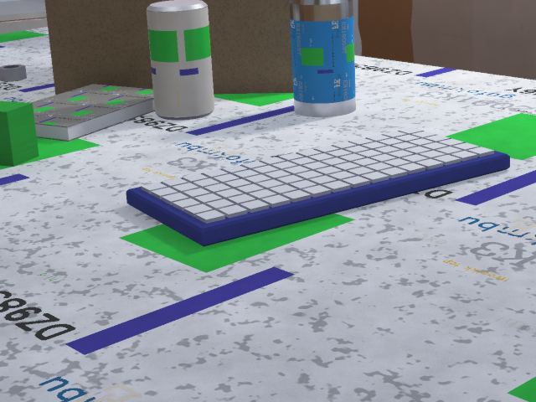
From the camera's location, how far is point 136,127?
3.729 ft

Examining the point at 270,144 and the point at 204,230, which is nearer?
the point at 204,230

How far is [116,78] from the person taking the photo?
1.292 metres

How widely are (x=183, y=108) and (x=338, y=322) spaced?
55.8 centimetres

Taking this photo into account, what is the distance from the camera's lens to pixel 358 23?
171.3 centimetres

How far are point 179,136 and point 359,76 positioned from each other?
33.3 centimetres

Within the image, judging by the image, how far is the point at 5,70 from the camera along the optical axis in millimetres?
1417

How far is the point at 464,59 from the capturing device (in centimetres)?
156.8

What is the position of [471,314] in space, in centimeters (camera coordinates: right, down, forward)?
(12.2, 6.8, 63.9)

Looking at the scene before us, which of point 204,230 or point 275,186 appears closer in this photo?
point 204,230

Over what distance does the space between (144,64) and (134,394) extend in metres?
0.768

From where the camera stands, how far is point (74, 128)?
1.102 m

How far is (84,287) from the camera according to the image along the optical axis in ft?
2.334

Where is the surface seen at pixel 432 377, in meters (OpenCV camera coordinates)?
(0.087, 0.093, 0.565)

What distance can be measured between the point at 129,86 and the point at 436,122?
1.312 feet

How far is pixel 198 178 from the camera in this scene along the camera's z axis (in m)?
0.881

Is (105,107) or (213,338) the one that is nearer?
(213,338)

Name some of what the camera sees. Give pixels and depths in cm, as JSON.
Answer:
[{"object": "book", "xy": [90, 110], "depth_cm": 115.4}, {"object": "keyboard", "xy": [311, 183], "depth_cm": 85.2}]
